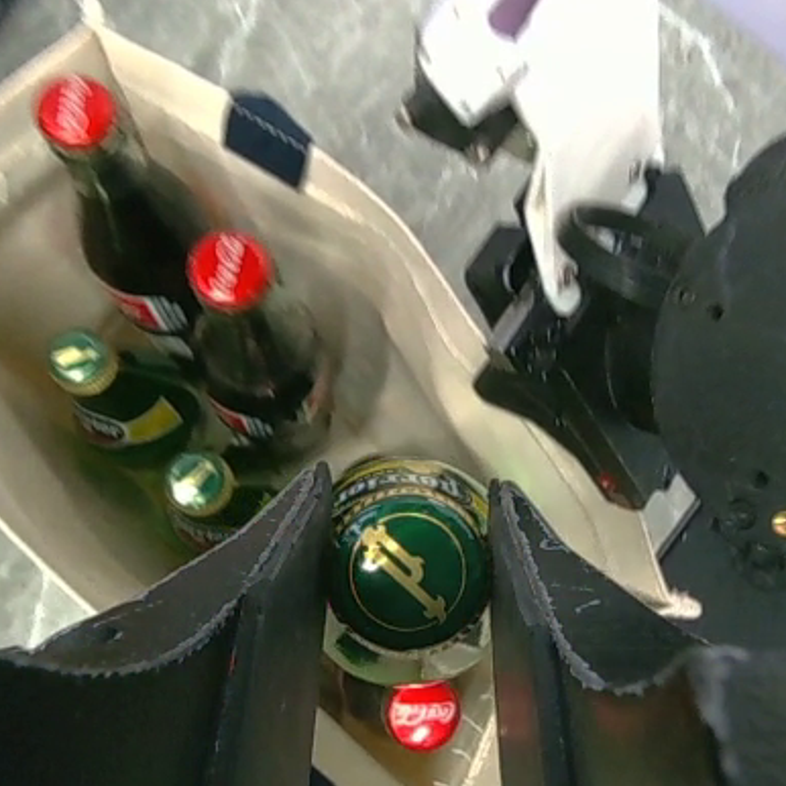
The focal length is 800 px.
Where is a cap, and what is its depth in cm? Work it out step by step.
Location: (231, 263)
Edges: (188, 270), (271, 270)
Size in pixels = 271 − 188 = 83 px
Actual size ≈ 2.8 cm
Distance = focal length × actual size ÷ size in pixels = 800 × 2.8 ÷ 83 = 27.0 cm
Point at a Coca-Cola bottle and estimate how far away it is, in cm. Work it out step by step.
Location: (139, 220)
Edges: (82, 247), (177, 180)
Size in pixels = √((177 − 82)² + (247 − 180)²) = 116 px
Actual size ≈ 5.2 cm
Distance = focal length × actual size ÷ size in pixels = 800 × 5.2 ÷ 116 = 35.9 cm
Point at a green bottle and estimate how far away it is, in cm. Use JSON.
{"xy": [139, 416], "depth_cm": 40.9}
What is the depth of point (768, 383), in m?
0.117
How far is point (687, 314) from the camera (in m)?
0.128
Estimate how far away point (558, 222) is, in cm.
18.9
